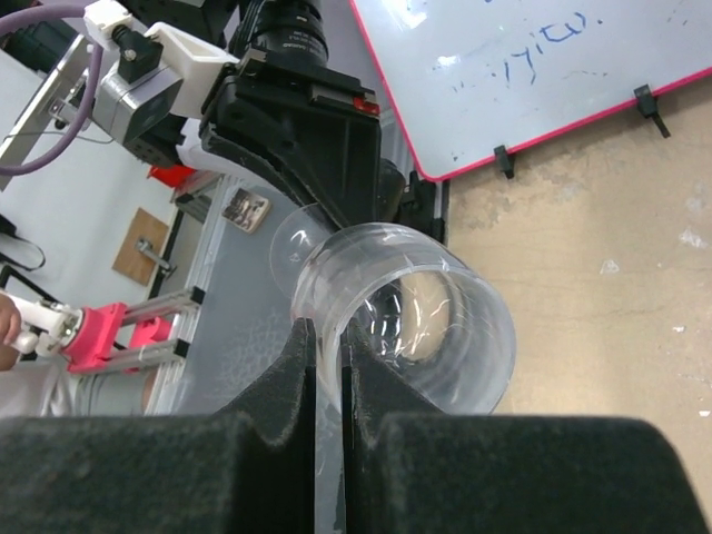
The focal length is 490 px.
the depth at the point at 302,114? Approximately 0.283 metres.
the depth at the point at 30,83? Approximately 2.554 metres.
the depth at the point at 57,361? Approximately 1.083 metres.
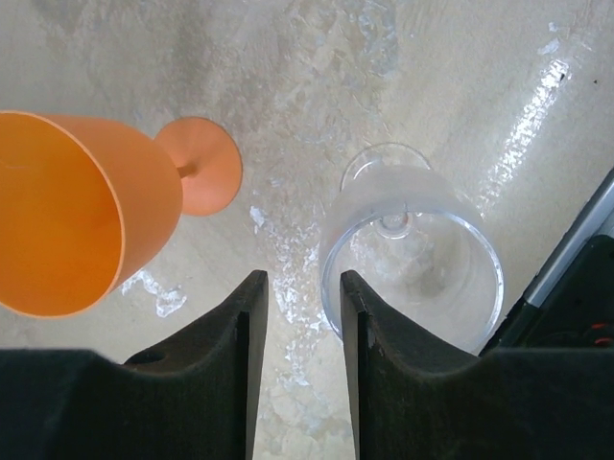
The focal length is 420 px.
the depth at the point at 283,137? Approximately 0.305 metres.
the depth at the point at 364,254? Approximately 0.318 metres.
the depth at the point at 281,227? Approximately 0.323 metres.
